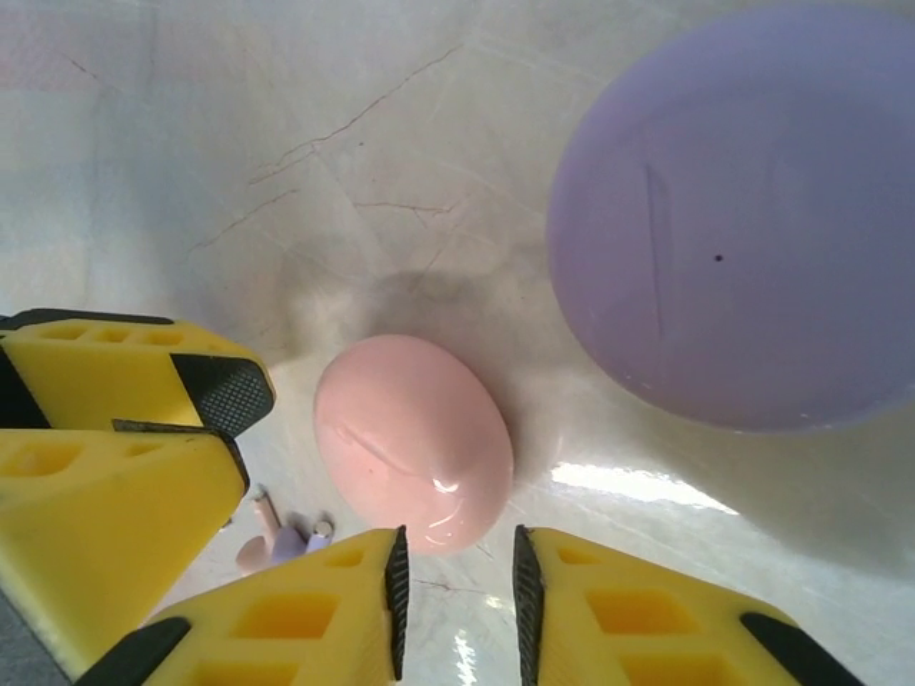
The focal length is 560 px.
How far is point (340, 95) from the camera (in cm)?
11.6
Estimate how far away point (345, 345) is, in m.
0.143
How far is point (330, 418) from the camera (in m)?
0.116
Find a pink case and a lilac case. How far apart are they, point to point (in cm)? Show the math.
Pink case: pixel (415, 440), depth: about 10.5 cm
Lilac case: pixel (744, 215), depth: about 5.9 cm
Offset across the image: about 4.9 cm
Depth offset = 10.5 - 5.9 = 4.6 cm
Distance = sqrt(offset across the image^2 + depth offset^2) = sqrt(4.9^2 + 4.6^2) = 6.7 cm
